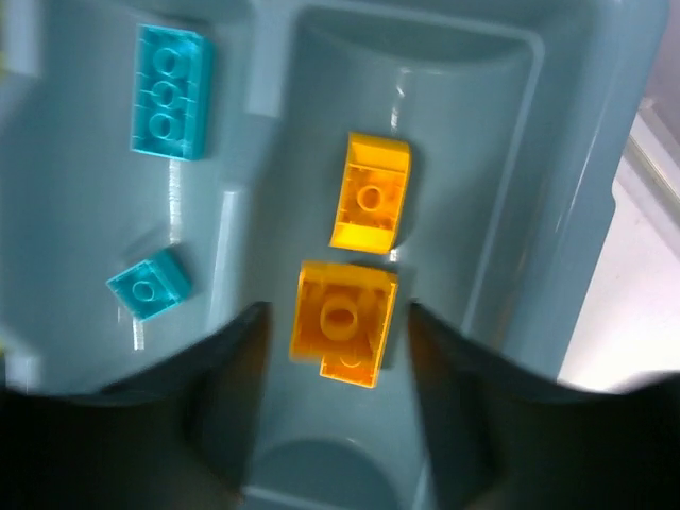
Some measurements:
1. Scanning the image like a line of English text, which would you come to first, the yellow-orange lego at [378, 162] or the cyan lego at [173, 57]?
The cyan lego
2. Numbering them 1 and 2 from the left in this photo, which gets number 1, the yellow-orange lego at [378, 162] or the cyan lego at [173, 57]?
The cyan lego
